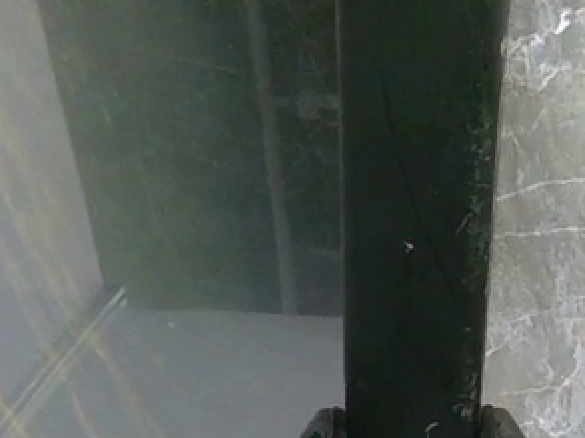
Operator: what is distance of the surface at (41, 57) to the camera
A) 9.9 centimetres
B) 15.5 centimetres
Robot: B
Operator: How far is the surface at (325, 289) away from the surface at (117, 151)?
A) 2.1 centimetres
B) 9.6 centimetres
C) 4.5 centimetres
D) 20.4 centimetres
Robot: C
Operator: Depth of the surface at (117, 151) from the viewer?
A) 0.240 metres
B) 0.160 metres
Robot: B
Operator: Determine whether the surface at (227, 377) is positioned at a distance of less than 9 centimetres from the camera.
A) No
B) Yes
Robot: A
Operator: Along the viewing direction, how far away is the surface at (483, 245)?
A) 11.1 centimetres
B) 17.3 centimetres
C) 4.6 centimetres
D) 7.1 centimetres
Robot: A
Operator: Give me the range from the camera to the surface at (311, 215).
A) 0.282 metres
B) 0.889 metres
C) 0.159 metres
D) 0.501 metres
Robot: C
